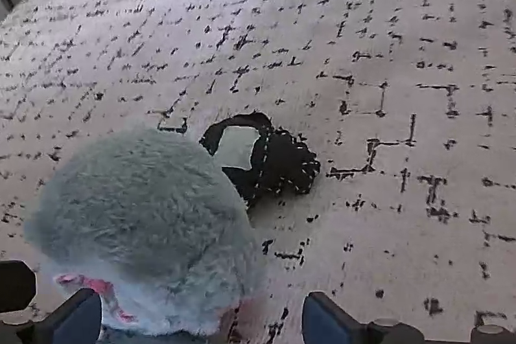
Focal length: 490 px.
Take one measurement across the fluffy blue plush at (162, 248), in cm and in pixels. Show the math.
Real size ≈ 8.5 cm
Edge pixels: (74, 156), (224, 312)
Size in the image = sqrt((224 - 74)^2 + (312 - 156)^2) = 216 px
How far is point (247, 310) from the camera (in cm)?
20.5
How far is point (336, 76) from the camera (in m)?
0.280
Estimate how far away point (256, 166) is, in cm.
23.4
